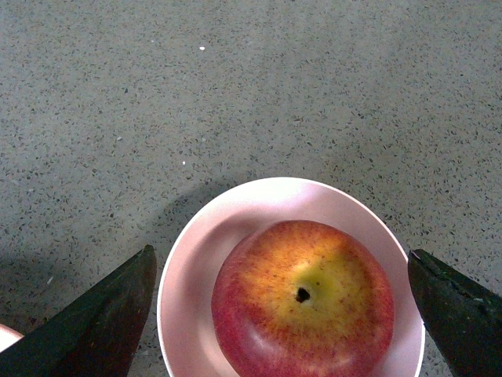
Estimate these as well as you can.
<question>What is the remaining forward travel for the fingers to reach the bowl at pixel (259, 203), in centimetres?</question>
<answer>6.3 cm.</answer>
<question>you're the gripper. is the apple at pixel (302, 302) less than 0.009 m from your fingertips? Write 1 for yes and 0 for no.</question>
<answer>0</answer>
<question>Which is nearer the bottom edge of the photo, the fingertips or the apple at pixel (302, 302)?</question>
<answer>The apple at pixel (302, 302).</answer>
